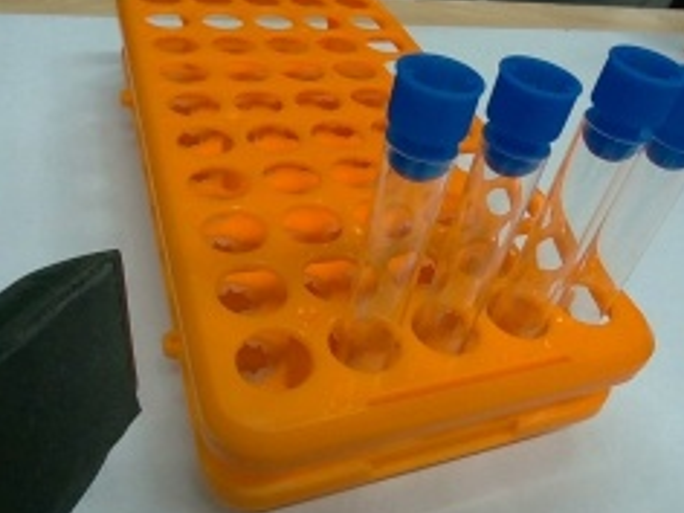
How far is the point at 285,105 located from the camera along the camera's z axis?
9.12 inches

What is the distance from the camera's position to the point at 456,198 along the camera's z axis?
205mm

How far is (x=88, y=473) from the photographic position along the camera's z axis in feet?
0.256

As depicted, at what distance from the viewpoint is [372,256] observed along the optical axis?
5.45 inches

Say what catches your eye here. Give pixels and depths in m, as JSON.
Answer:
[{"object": "orange rack", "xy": [259, 195], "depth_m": 0.191}]

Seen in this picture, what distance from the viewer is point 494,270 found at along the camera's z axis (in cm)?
14.4

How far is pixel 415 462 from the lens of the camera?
17.1 cm

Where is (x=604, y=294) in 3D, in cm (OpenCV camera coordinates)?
(7.1, 1.0, 16.7)

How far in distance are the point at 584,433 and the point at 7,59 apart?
309mm

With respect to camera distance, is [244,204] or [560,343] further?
[244,204]

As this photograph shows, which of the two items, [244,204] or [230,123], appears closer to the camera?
[244,204]

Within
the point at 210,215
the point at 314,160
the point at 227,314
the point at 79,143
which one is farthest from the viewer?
the point at 79,143

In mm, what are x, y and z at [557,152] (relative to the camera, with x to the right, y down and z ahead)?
(115, -56, 328)

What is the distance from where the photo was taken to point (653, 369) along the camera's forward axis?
227 mm

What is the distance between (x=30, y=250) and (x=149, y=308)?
0.050 m

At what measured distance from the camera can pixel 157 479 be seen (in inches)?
6.86

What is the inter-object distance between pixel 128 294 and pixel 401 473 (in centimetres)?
11.0

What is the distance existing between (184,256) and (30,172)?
0.415ft
